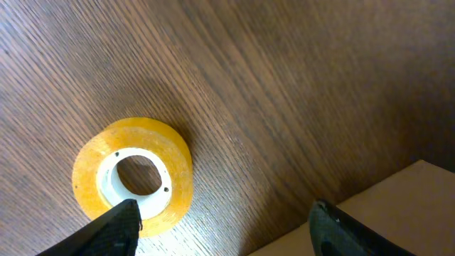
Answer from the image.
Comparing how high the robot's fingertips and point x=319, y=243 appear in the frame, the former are higher.
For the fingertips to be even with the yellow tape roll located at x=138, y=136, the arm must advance 1.8 cm.
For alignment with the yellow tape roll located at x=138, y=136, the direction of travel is left.
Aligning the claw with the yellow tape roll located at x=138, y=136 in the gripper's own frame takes 3.9 cm to the left and 2.5 cm up.
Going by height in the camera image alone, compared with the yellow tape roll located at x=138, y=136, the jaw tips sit lower.
